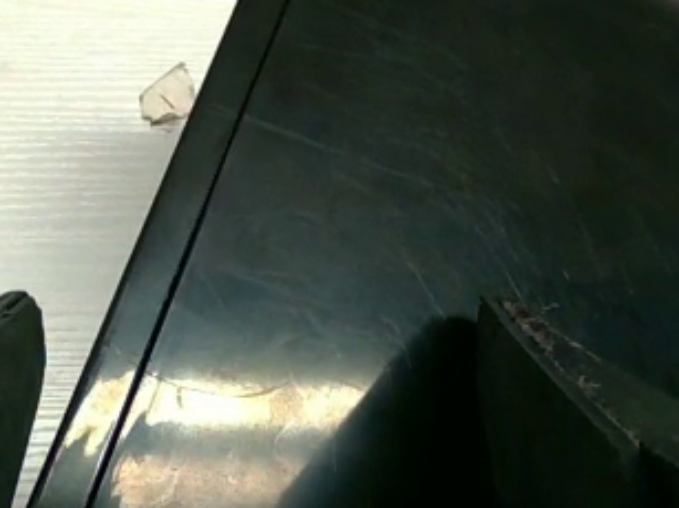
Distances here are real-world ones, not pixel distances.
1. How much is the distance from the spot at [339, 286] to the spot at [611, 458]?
6.2 centimeters.
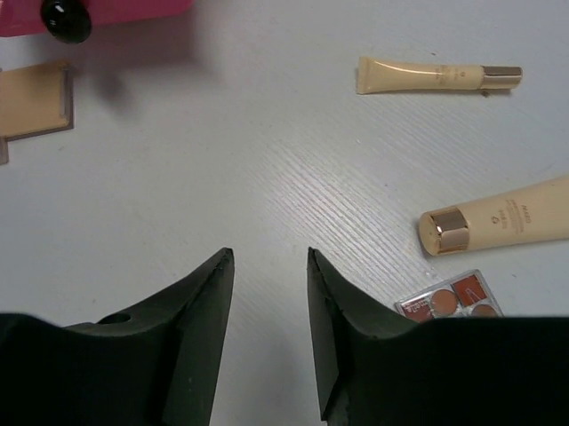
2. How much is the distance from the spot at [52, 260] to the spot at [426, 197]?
31.7 centimeters.
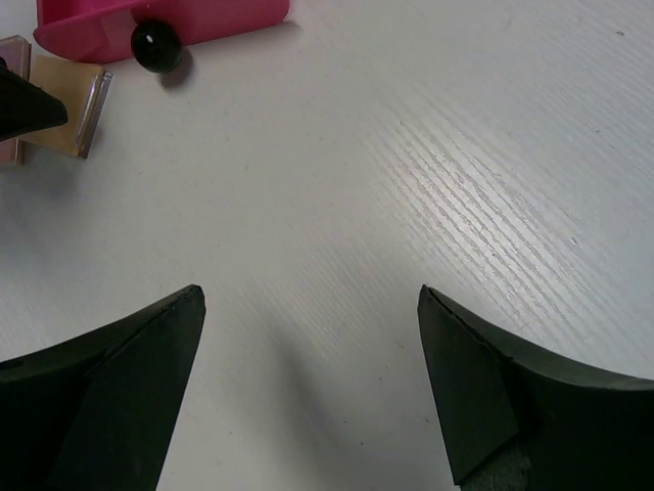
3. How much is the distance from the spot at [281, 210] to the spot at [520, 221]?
13.2 centimeters.
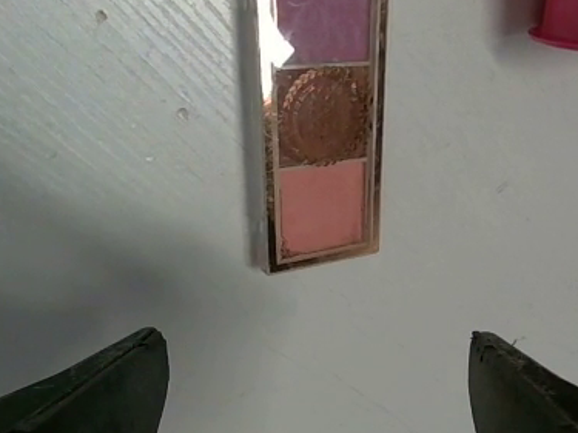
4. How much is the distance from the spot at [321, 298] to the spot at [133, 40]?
11.3 centimeters.
